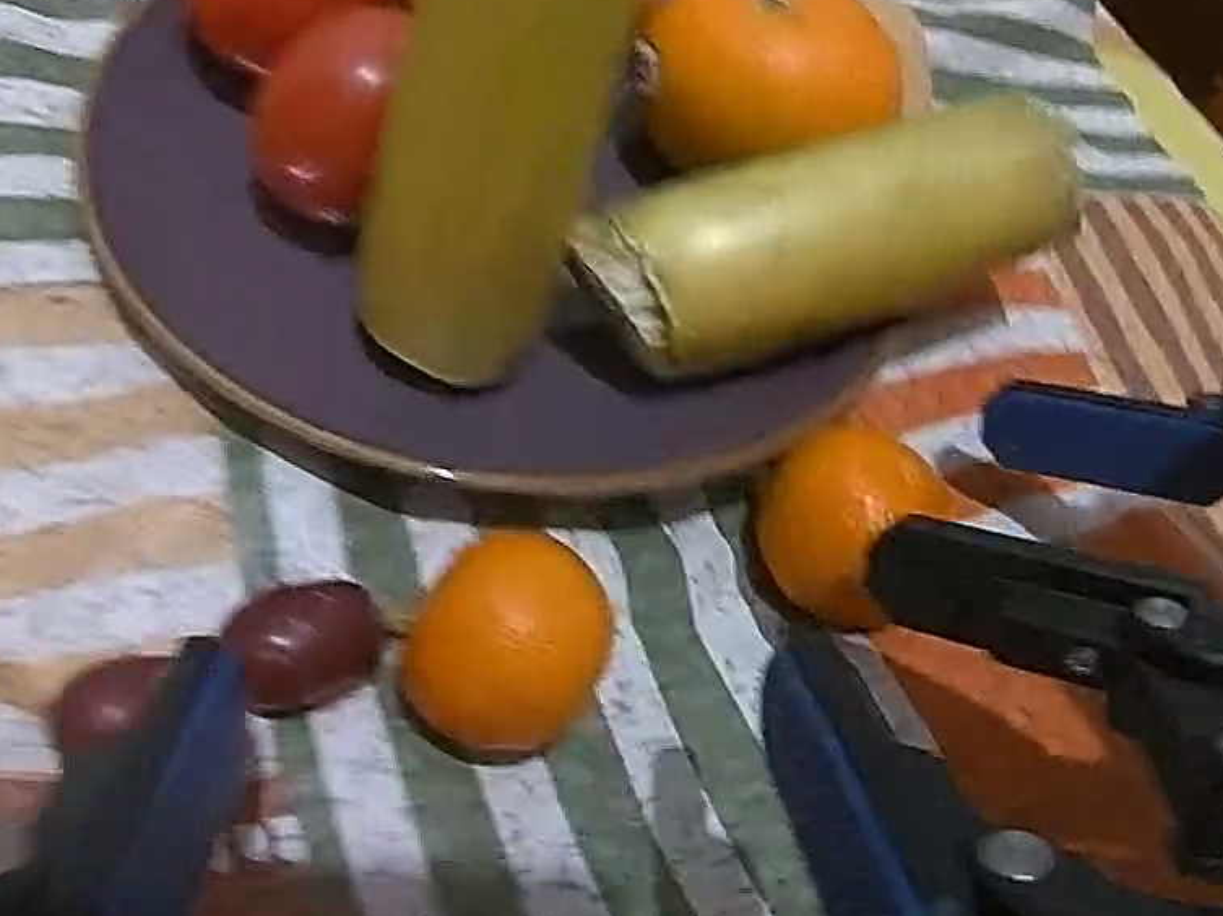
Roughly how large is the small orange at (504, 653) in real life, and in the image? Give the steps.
Physical span: about 3.4 cm
Edge pixels: (445, 742), (572, 551)
Apparent span = sqrt((572 - 445)^2 + (742 - 551)^2) = 229 px
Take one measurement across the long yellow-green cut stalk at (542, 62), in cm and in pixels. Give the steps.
Physical span: about 3.4 cm
Edge pixels: (412, 32), (619, 81)
Apparent span = sqrt((619 - 412)^2 + (81 - 32)^2) = 213 px
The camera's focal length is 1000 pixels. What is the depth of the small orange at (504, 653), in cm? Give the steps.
Depth = focal length * physical span / apparent span = 1000 * 3.4 / 229 = 14.8 cm
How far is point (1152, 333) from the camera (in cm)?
24.7
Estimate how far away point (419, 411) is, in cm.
17.3
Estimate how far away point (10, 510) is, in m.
0.158
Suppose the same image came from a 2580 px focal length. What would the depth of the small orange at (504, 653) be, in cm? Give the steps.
Depth = focal length * physical span / apparent span = 2580 * 3.4 / 229 = 38.3 cm
